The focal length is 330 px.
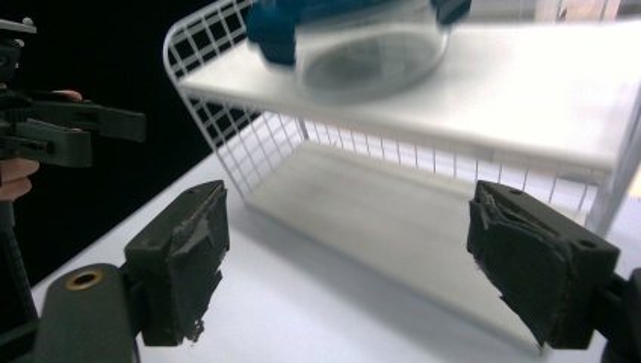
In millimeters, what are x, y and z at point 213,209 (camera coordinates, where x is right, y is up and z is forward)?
(-28, -7, 87)

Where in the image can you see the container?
(363, 46)

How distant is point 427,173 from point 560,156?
0.830ft

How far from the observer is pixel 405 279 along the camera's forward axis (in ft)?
1.067

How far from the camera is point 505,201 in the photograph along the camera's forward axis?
83 mm

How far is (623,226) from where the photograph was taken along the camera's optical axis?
0.323 metres

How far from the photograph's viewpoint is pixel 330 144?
52.4cm

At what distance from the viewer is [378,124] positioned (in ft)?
0.751

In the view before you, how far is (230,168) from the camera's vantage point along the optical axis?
567 millimetres

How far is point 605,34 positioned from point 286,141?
0.429 m

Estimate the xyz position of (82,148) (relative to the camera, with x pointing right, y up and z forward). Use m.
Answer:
(-0.157, 0.021, 0.215)

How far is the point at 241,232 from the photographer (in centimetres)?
45.6

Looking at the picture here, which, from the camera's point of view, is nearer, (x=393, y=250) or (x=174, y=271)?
(x=174, y=271)

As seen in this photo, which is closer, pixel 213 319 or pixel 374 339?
pixel 374 339

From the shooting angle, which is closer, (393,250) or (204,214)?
(204,214)

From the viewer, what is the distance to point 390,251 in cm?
35.2

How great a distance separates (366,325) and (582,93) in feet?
0.834

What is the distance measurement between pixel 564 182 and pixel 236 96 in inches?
14.07
